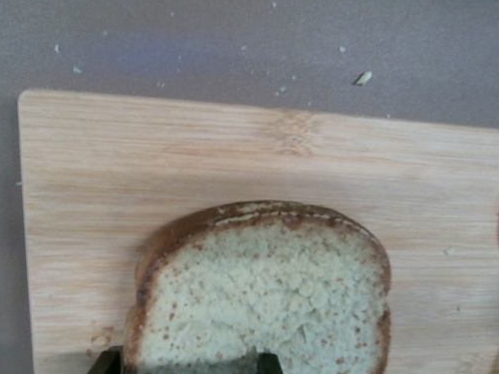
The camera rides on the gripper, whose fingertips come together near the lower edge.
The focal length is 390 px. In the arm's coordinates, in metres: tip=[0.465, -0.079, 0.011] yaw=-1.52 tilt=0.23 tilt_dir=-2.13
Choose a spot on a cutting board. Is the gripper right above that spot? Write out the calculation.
Cutting board: at (144, 161)
Where the gripper would land: (190, 372)
Gap right in the picture: about -0.015 m
Gap up in the picture: about 0.088 m
Picture right, in the arm's axes = (cos(yaw), sin(yaw)) = (cos(-1.52), sin(-1.52)) = (0.051, -0.999)
Picture up, in the arm's axes = (-sin(yaw), cos(yaw)) = (0.999, 0.051)
Move = gap right * picture right + gap up * picture up = -0.015 * (0.051, -0.999) + 0.088 * (0.999, 0.051) = (0.087, 0.019) m
Goal = tip + move = (0.465, -0.079) + (0.087, 0.019) = (0.552, -0.060) m
Length of the move = sqrt(0.087^2 + 0.019^2) = 0.089 m
Lined up (within 0.02 m)? 0.089 >= 0.02, so no
